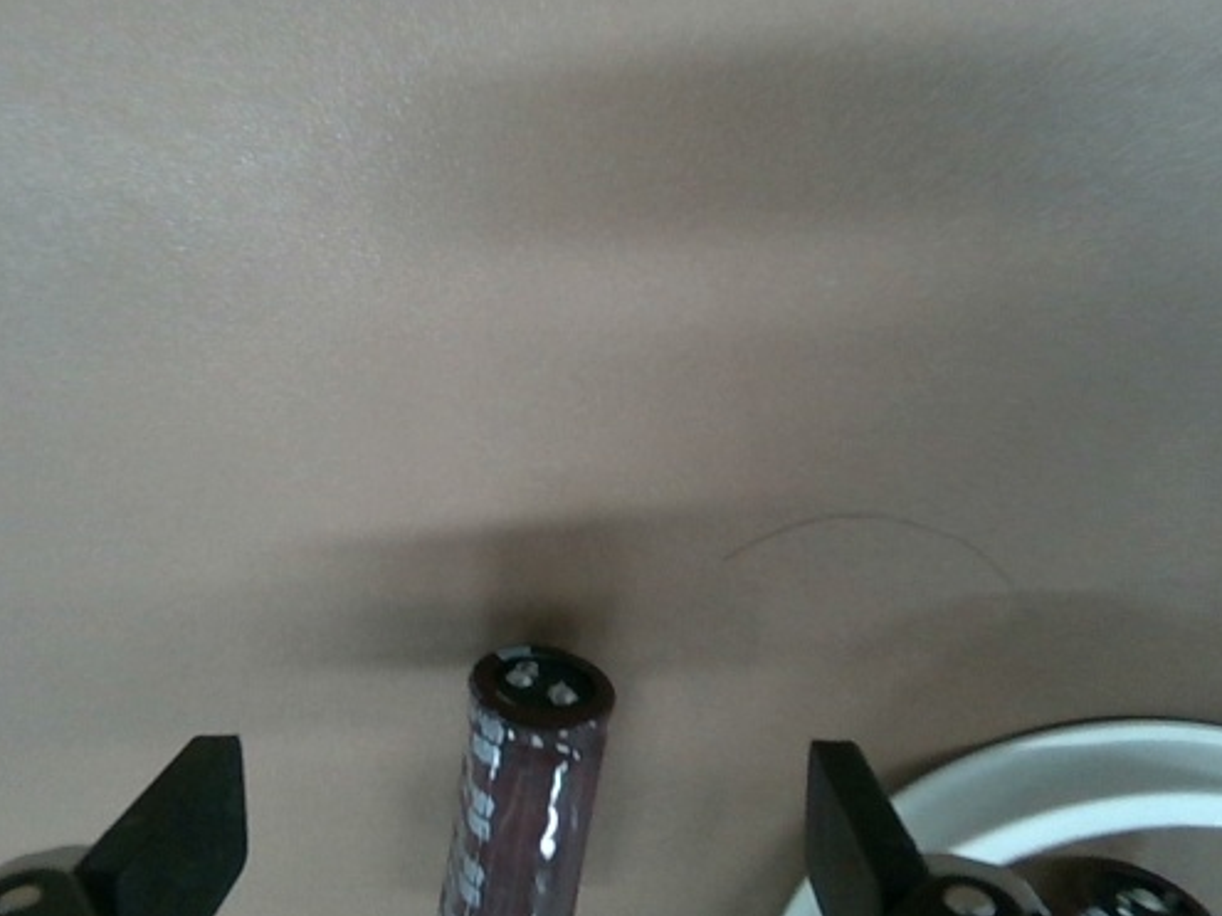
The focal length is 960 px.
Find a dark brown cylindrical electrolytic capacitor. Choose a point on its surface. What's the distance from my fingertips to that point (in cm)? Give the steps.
Where the fingertips would meet: at (525, 792), depth ≈ 16.4 cm
Dark brown cylindrical electrolytic capacitor: at (541, 702), depth ≈ 18.8 cm
Ahead = object depth − fingertip depth = 18.8 − 16.4 = 2.4 cm
Right of the fingertips ≈ 0.2 cm
Down from the fingertips ≈ -0.9 cm
Straight-line distance = √(ahead² + right² + down²) = √(2.4² + 0.2² + (-0.9)²) = 2.6 cm
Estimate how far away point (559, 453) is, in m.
0.195
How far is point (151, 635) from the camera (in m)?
0.208
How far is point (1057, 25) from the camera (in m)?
0.170
